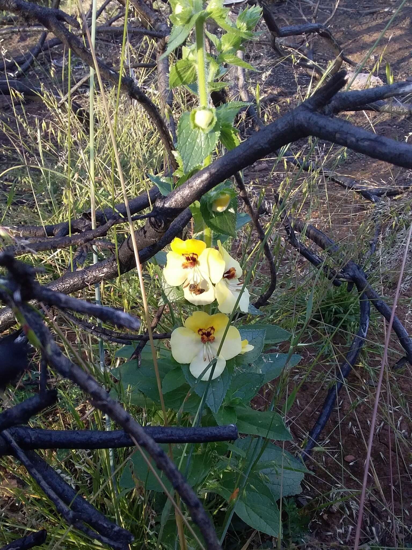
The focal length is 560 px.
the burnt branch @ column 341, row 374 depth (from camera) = 67.3cm
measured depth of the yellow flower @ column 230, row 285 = 50.5cm
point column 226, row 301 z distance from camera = 49.0cm
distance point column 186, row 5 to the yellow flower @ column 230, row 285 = 23.0cm
